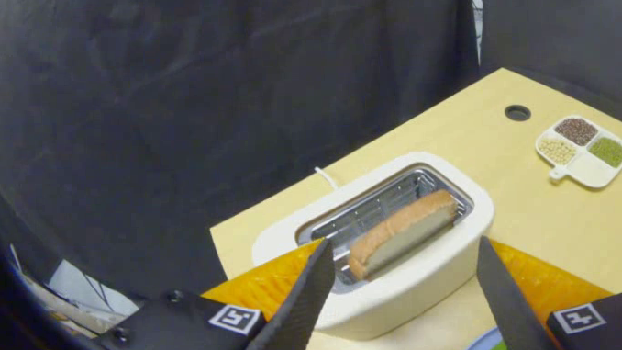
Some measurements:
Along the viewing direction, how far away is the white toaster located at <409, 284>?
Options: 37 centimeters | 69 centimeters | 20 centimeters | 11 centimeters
20 centimeters
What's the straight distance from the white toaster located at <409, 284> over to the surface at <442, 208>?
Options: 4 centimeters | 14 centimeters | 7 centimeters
7 centimeters
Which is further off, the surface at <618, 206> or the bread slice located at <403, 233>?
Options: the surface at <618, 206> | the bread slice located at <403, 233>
the surface at <618, 206>
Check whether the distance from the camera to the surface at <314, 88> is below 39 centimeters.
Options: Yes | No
No
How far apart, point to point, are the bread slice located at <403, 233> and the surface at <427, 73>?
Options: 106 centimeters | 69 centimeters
69 centimeters
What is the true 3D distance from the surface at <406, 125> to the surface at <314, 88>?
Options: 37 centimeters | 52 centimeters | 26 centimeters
26 centimeters
